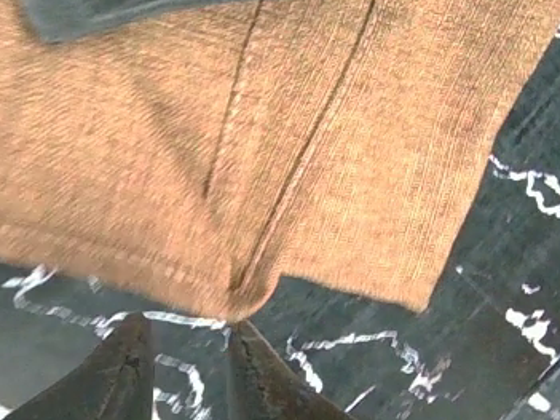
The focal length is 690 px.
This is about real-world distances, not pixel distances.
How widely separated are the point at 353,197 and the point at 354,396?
0.090 meters

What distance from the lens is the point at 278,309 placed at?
0.734 ft

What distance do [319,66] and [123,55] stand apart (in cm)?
5.5

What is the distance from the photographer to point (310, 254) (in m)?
0.204

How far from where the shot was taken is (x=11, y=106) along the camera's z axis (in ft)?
0.502

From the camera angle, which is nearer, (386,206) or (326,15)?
(326,15)

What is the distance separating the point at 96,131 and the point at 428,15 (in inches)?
3.82

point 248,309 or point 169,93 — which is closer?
point 169,93

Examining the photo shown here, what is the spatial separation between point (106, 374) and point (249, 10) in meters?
0.106

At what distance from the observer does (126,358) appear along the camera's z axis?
0.363ft

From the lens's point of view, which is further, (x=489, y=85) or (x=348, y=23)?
(x=489, y=85)

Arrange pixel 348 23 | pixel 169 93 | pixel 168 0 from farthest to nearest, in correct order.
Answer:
pixel 348 23
pixel 169 93
pixel 168 0

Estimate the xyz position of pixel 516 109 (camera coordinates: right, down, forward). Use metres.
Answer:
(0.075, -0.032, 0.233)

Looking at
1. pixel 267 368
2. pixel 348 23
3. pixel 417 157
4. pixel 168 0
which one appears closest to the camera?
pixel 267 368

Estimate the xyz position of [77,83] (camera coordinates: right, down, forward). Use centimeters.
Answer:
(-4.7, -2.9, 15.6)

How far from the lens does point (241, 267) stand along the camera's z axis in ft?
0.641

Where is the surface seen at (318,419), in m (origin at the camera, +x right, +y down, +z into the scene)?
(0.005, 0.027, 0.088)

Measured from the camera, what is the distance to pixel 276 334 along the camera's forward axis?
22.8cm

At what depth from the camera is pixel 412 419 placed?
0.900ft

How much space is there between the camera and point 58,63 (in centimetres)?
15.3

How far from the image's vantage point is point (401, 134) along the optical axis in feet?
0.676

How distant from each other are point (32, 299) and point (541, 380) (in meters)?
0.217

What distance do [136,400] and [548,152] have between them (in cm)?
18.0
